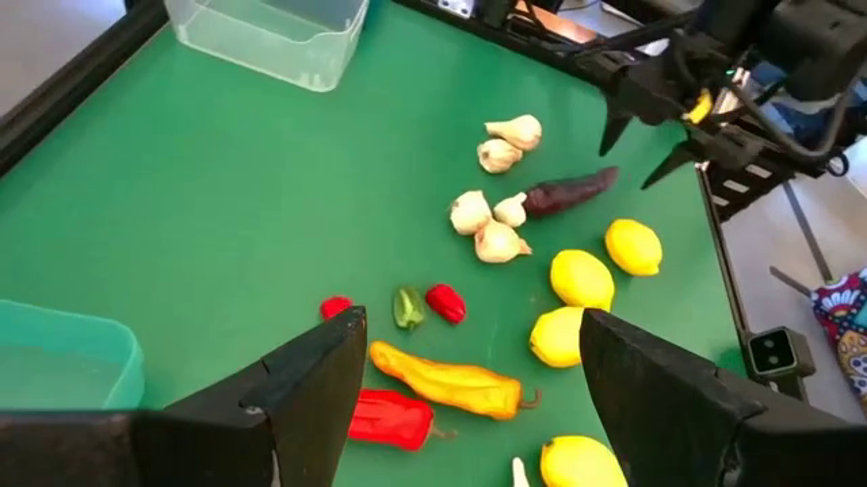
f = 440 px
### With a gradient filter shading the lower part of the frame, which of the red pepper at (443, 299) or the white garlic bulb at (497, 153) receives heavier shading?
the red pepper

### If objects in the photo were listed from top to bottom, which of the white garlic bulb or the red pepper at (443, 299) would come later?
the red pepper

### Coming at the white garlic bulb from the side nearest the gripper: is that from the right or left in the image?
left

